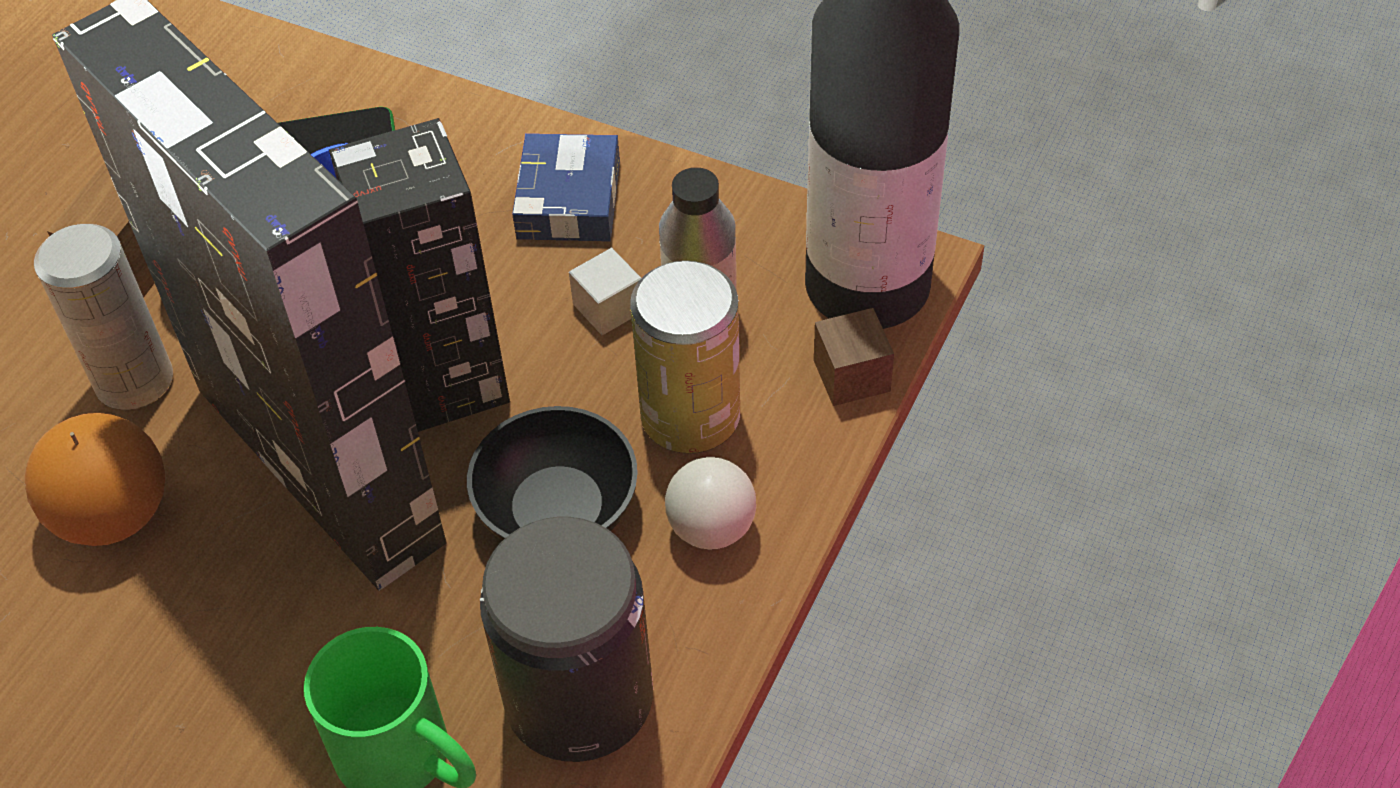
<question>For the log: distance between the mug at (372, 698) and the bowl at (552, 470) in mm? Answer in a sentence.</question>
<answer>The bowl at (552, 470) lies at a distance from the mug at (372, 698) of about 191mm.</answer>
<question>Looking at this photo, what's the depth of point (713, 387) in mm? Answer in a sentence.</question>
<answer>The depth of point (713, 387) is 1117mm.</answer>
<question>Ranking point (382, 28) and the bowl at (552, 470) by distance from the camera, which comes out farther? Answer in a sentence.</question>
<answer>In this photo, of point (382, 28) and the bowl at (552, 470), the more distant one is point (382, 28).</answer>
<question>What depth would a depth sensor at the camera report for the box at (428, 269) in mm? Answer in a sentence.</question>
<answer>The range from the camera to the box at (428, 269) is 1074mm.</answer>
